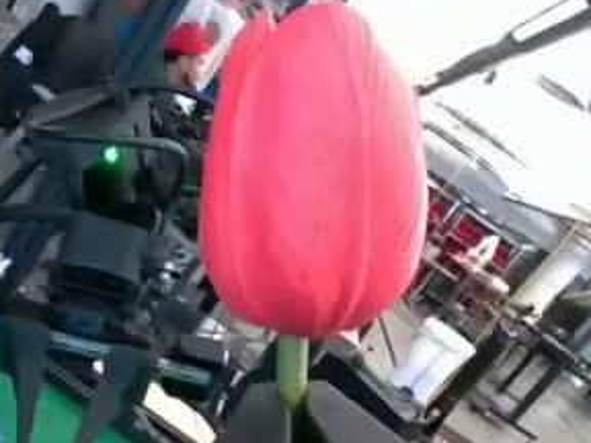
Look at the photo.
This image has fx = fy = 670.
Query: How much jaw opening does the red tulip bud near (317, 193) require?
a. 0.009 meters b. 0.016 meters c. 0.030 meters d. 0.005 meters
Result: c
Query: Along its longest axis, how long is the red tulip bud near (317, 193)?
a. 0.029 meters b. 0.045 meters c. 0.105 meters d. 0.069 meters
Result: b
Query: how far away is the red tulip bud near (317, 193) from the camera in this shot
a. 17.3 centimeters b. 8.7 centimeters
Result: b
